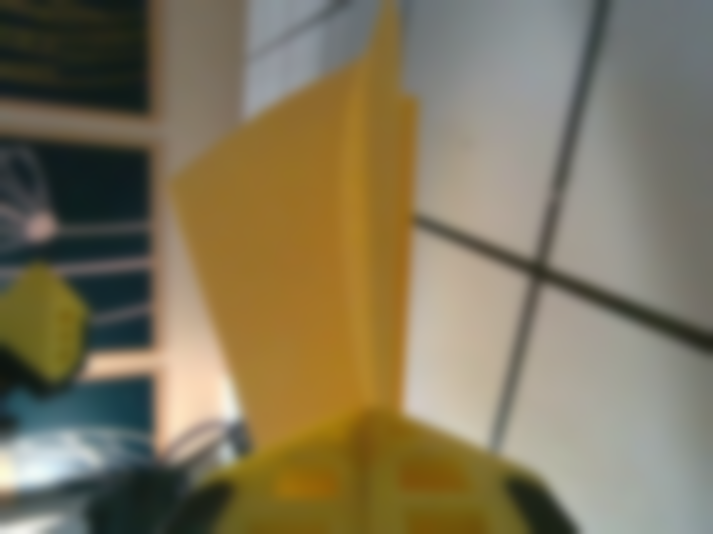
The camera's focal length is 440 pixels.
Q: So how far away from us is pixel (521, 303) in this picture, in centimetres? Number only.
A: 12.6
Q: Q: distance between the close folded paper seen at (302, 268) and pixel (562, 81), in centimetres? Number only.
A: 8.2
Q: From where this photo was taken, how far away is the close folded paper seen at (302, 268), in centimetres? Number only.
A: 11.4
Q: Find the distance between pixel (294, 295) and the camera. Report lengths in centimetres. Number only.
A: 11.7
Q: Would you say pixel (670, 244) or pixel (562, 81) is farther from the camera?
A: pixel (562, 81)
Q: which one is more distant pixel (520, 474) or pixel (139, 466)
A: pixel (139, 466)
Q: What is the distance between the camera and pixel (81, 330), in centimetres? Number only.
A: 25.6
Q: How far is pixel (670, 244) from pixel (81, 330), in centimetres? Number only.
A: 28.3
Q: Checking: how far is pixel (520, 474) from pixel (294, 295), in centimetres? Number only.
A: 7.1
